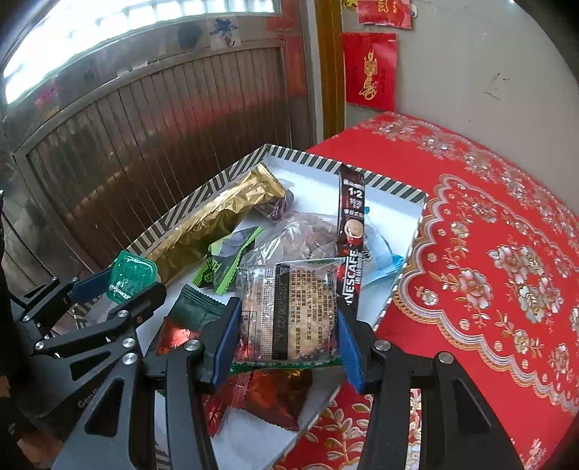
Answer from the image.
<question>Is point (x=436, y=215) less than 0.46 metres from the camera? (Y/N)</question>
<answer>Y</answer>
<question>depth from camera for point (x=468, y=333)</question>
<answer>about 0.134 metres</answer>
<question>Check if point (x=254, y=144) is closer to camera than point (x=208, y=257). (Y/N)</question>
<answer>N</answer>
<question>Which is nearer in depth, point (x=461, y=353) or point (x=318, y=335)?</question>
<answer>point (x=318, y=335)</answer>
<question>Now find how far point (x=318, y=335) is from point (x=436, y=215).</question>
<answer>about 0.227 metres</answer>
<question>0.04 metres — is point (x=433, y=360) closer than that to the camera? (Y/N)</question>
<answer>N</answer>
